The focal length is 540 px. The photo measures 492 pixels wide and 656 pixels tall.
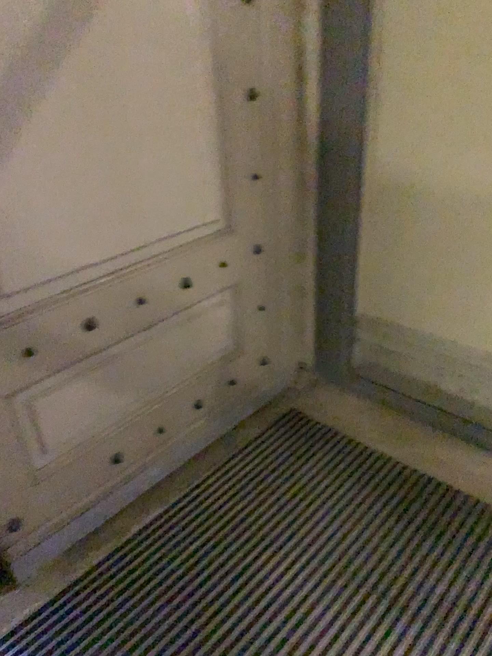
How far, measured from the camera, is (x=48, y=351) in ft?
4.89

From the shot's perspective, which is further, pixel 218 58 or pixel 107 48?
pixel 218 58

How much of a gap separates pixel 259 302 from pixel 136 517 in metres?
0.89

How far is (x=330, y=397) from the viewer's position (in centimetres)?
236

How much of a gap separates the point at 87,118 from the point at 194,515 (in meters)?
1.27

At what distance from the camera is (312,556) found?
1658 mm

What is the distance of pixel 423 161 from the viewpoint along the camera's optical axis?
2045mm

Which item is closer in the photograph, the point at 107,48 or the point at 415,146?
the point at 107,48

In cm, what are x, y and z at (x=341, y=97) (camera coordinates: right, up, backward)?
(34, 80, -194)

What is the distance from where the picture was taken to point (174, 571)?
164 cm

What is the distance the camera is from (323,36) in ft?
5.90

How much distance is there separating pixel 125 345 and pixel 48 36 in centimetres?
87

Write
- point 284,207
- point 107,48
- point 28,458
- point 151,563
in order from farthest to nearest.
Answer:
point 284,207 > point 151,563 > point 28,458 > point 107,48

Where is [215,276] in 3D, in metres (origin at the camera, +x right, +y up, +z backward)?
(-0.10, 0.16, -1.91)

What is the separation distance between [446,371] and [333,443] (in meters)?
0.59

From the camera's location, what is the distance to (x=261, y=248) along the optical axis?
6.61 feet

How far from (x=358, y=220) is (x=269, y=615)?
155 cm

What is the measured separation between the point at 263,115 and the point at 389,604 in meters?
1.54

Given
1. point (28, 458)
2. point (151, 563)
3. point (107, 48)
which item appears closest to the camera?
point (107, 48)

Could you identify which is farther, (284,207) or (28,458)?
(284,207)

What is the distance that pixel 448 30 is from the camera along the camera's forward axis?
1.80 m

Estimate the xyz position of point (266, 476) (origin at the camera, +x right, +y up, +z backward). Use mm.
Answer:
(78, -563, -1963)

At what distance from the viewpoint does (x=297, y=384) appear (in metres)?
2.40
